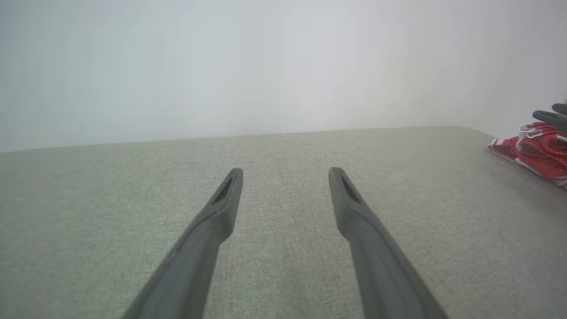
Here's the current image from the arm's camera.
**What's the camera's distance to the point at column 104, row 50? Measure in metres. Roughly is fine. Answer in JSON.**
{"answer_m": 0.38}

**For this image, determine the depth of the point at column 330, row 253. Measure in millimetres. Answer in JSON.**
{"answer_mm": 178}

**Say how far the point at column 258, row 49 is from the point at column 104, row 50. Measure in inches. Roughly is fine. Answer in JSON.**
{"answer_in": 11}

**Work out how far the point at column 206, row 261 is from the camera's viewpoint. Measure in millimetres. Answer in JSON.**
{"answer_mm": 68}

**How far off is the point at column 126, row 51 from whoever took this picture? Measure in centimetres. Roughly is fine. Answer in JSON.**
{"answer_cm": 39}

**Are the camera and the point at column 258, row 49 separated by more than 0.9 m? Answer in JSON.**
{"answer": false}

